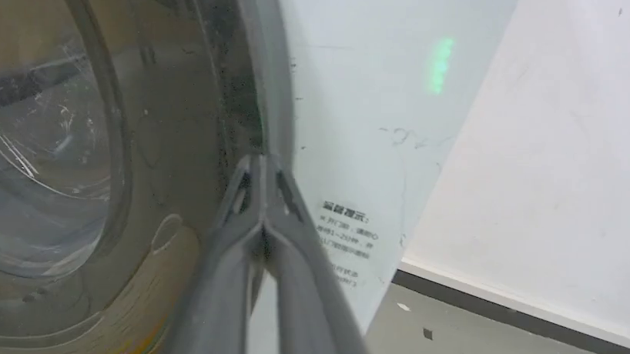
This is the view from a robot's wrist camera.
> please estimate depth for the spot at (x=540, y=11)
Use centimetres. Leave out the unit.
58.4
> How far is the washing machine seen at (x=365, y=24) away from the spot at (x=582, y=248)? Use centimetres. Leave out the unit.
80.0
> How far is the washing machine seen at (x=365, y=24) from where the picture was taken? Use centimetres. Leave out the unit.
14.6
> Along the viewing direction, how far away is the spot at (x=301, y=84)? Use centimetres. Leave out the unit.
16.1
> Which of the spot at (x=522, y=289) or the spot at (x=464, y=12) is the shorter distance from the camera?
spot at (x=464, y=12)
> Roughly how far is the spot at (x=464, y=12) from the spot at (x=301, y=84) in the actual scene? Use centimetres. Leave out the unit.
6.6
